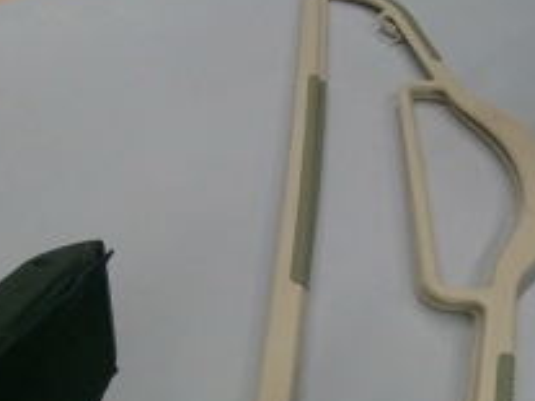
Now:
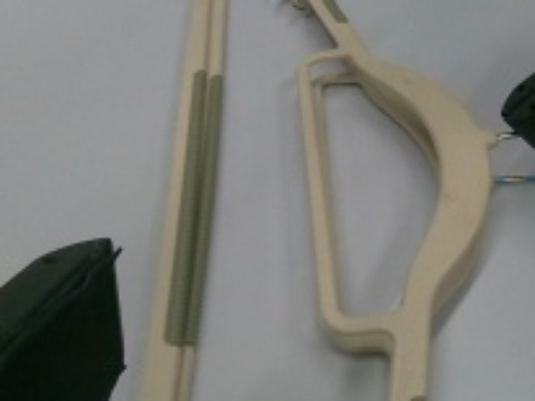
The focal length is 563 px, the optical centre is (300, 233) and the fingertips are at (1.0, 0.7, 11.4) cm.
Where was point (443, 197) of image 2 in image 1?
[526, 210]
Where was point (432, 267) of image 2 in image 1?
[517, 259]
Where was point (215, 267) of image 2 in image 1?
[328, 232]
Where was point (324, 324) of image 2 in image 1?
[423, 288]
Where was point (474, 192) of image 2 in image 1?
out of view
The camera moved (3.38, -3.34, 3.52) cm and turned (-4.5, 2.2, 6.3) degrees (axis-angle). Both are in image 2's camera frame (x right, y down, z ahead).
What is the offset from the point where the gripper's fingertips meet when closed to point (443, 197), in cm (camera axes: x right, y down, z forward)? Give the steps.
In image 1: (526, 210)
Lens distortion: small
With the camera's turn undone = (526, 210) rotated by (4.5, -2.2, -6.3) degrees = (497, 143)
Shift in x = 497 − 443 = 54 px
Pixels from centre = 497 − 300 = 197 px
Depth = (focal length × move right − pixels from centre × move ahead) ÷ shift = (563 × 3.38 − 197 × 3.52) ÷ 54 = (1902.94 − 693.44) ÷ 54 = 1209.5 ÷ 54 = 22.4 cm
Right of the camera = (x − centre x) × depth ÷ focal length = (443 − 300) × 22.4 ÷ 563 = 5.7 cm
Down from the camera = (y − centre y) × depth ÷ focal length = (197 − 233) × 22.4 ÷ 563 = -1.4 cm
From the fingertips = (right, down, depth) − fingertips = (5.7, -1.4, 22.4) − (1.0, 0.7, 11.4) = (4.7, -2.1, 11.0) cm
Would the fingertips close on that exact spot? no
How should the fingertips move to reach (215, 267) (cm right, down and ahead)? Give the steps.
In image 1: (328, 232)
Lens distortion: small
With the camera's turn undone = (328, 232) rotated by (4.5, -2.2, -6.3) degrees = (304, 186)
Shift in x = 304 − 215 = 89 px
Pixels from centre = 304 − 300 = 4 px
Depth = (focal length × move right − pixels from centre × move ahead) ÷ shift = (563 × 3.38 − 4 × 3.52) ÷ 89 = (1902.94 − 14.08) ÷ 89 = 1888.86 ÷ 89 = 21.2 cm
Right of the camera = (x − centre x) × depth ÷ focal length = (215 − 300) × 21.2 ÷ 563 = -3.2 cm
Down from the camera = (y − centre y) × depth ÷ focal length = (267 − 233) × 21.2 ÷ 563 = 1.3 cm
From the fingertips = (right, down, depth) − fingertips = (-3.2, 1.3, 21.2) − (1.0, 0.7, 11.4) = (-4.2, 0.6, 9.8) cm
Would the fingertips close on that exact spot? no
